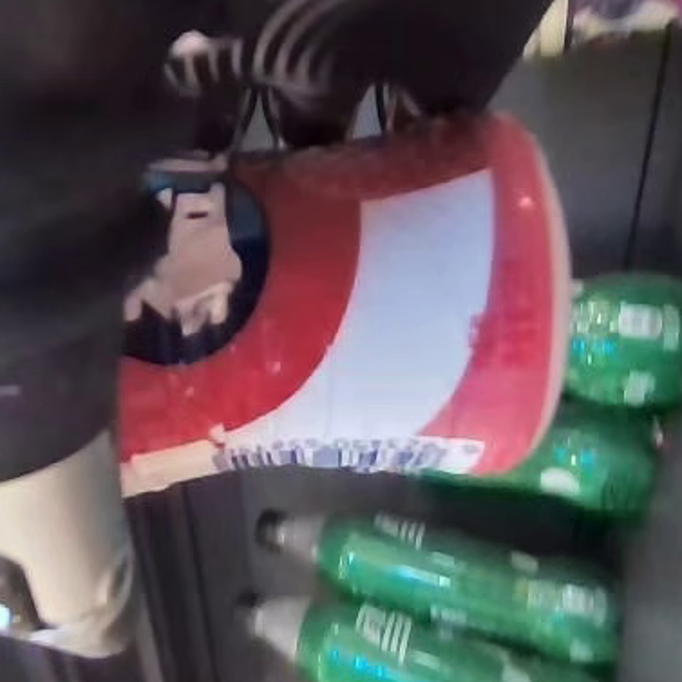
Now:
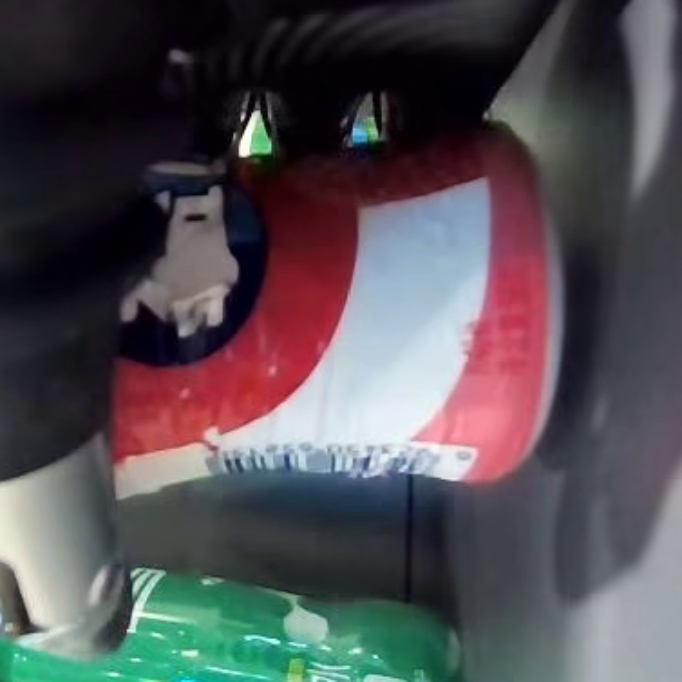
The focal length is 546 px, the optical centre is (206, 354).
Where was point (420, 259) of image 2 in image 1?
moved
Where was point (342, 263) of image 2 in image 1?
moved
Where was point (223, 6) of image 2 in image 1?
on the gripper
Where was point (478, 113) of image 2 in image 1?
on the gripper
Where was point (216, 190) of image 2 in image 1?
on the gripper
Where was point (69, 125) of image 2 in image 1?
on the gripper
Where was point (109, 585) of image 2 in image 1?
on the gripper
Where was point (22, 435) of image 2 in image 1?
on the gripper
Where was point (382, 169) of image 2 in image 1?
on the gripper
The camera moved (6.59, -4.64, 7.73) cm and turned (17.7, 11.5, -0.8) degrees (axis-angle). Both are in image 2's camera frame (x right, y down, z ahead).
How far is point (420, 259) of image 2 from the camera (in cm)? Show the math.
In image 1: it moved, so can't triangulate
Depth by eye ≈ 8.4 cm
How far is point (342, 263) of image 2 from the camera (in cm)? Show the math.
In image 1: it moved, so can't triangulate
Depth by eye ≈ 8.6 cm
